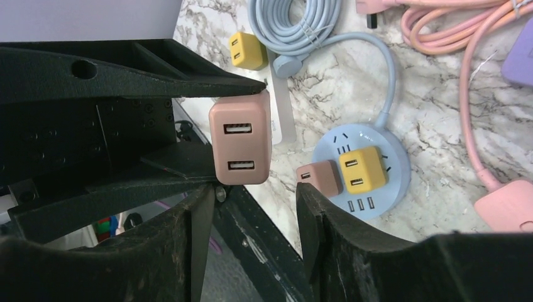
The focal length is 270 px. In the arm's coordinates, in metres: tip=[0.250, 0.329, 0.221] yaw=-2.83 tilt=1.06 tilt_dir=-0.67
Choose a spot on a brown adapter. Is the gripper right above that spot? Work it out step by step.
Brown adapter: pixel (239, 113)
Going straight down, the gripper lands at: (366, 165)
Offset right in the image ≈ 0.017 m (measured in the arm's xy plane; from this camera angle, the point appears left of the landing spot)
Offset up in the image ≈ 0.037 m
Image right, in the arm's axes = (cos(yaw), sin(yaw)) = (cos(-2.83), sin(-2.83)) = (-0.952, -0.307)
Image up, in the arm's axes = (-sin(yaw), cos(yaw)) = (0.307, -0.952)
Move = offset right · image right + offset up · image up = 0.017 · (-0.952, -0.307) + 0.037 · (0.307, -0.952) = (-0.005, -0.040) m
Goal = tip + move = (0.250, 0.329) + (-0.005, -0.040) = (0.245, 0.289) m
Distance to move = √((-0.005)² + (-0.040)²) = 0.040 m
Lined up (within 0.02 m)? 0.040 ≥ 0.02, so no
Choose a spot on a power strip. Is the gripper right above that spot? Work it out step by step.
Power strip: pixel (352, 136)
Going straight down, the gripper lands at: (366, 165)
Offset right in the image ≈ -0.035 m
Offset up in the image ≈ 0.026 m
Image right, in the arm's axes = (cos(yaw), sin(yaw)) = (cos(-2.83), sin(-2.83)) = (-0.952, -0.307)
Image up, in the arm's axes = (-sin(yaw), cos(yaw)) = (0.307, -0.952)
Move = offset right · image right + offset up · image up = -0.035 · (-0.952, -0.307) + 0.026 · (0.307, -0.952) = (0.041, -0.014) m
Goal = tip + move = (0.250, 0.329) + (0.041, -0.014) = (0.291, 0.315) m
Distance to move = √(0.041² + (-0.014)²) = 0.043 m
Lined up (within 0.02 m)? 0.043 ≥ 0.02, so no
